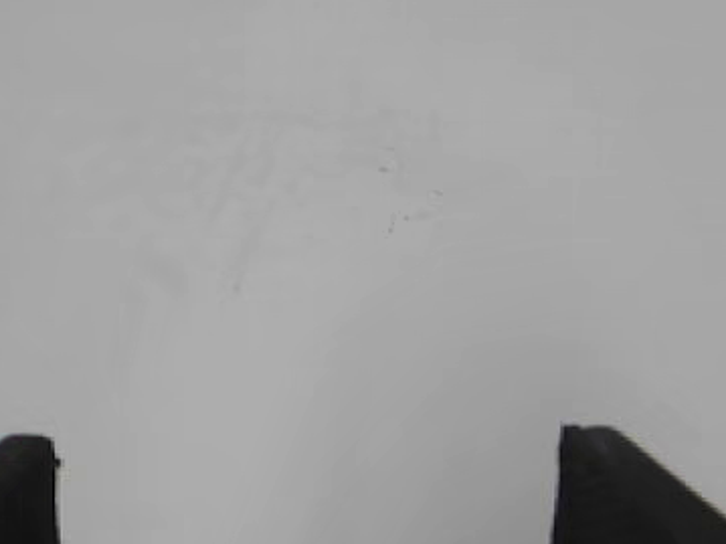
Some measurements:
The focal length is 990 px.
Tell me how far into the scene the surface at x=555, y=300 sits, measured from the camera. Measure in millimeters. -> 418
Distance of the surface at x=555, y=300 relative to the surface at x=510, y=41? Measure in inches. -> 6.6
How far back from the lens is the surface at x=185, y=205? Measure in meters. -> 0.450
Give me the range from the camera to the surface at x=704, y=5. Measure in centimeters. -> 54.1
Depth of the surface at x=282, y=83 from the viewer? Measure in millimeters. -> 503
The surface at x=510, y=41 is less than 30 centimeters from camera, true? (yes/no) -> no
